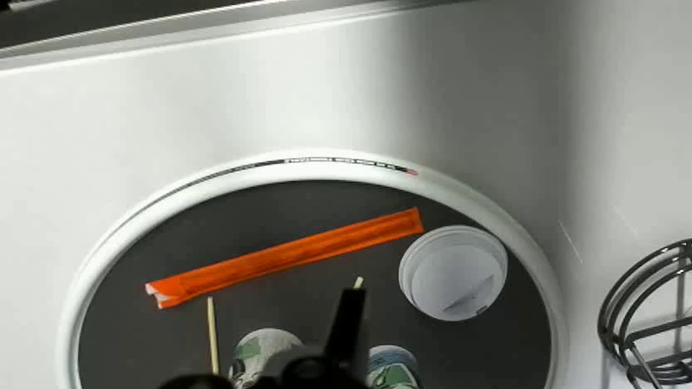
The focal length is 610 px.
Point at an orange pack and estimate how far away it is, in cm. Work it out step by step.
Pixel: (288, 256)
Opposite edges: (154, 297), (420, 218)
Size in pixels = √((420 − 154)² + (297 − 218)²) = 277 px
Real size ≈ 22.5 cm
Distance = focal length × real size / size in pixels = 610 × 22.5 / 277 = 49.5 cm
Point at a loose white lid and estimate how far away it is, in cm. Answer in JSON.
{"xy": [453, 274], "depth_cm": 50.2}
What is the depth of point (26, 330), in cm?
51.9
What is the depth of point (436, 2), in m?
0.415
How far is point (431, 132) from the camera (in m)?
0.463
